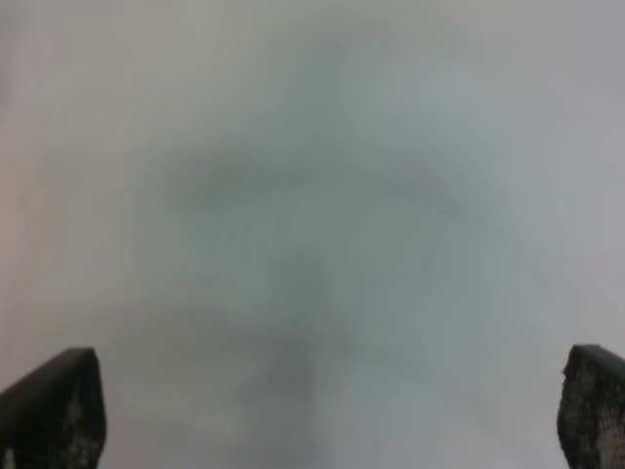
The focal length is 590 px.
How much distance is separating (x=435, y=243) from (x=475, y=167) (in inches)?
2.06

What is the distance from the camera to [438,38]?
360mm

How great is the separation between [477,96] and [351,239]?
0.389ft

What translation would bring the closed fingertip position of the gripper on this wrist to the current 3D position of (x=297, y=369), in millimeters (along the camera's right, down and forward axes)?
(-10, 30, 146)

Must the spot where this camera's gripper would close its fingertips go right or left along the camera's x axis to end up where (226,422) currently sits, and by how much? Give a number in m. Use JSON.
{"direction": "left", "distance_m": 0.040}

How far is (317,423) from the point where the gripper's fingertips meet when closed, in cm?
14.4

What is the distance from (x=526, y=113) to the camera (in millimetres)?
335

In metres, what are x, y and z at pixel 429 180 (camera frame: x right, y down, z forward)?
(0.060, -0.029, 0.315)

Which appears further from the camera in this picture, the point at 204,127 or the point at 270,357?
the point at 204,127

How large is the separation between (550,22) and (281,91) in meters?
0.172

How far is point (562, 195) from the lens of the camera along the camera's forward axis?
31.1 cm

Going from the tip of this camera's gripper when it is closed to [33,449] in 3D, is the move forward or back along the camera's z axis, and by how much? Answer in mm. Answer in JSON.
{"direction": "back", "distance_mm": 21}

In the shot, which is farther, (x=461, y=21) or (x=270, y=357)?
(x=461, y=21)

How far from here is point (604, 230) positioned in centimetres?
30.2

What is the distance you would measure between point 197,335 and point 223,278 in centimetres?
3.0

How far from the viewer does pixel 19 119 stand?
0.329 m

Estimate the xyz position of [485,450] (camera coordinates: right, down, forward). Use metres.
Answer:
(0.071, 0.090, 0.251)

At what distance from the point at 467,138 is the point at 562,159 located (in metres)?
0.051

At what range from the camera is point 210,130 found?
12.89 inches

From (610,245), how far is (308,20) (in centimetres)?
21.5

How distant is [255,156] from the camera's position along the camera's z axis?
32.0cm

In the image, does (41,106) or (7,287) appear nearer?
(7,287)

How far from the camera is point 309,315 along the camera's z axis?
279 millimetres

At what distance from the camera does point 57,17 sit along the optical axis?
1.196 ft

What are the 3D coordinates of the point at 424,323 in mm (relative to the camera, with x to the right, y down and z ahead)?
(51, 41, 277)
